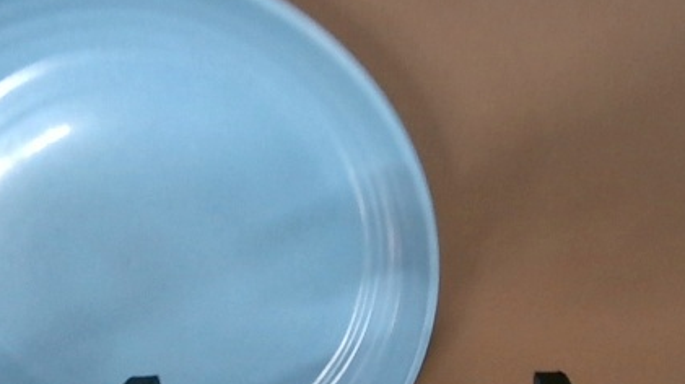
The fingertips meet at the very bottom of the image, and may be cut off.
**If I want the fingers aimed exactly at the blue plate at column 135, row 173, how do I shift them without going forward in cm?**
7.2 left, 4.7 up

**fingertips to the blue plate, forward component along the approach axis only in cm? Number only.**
4.6

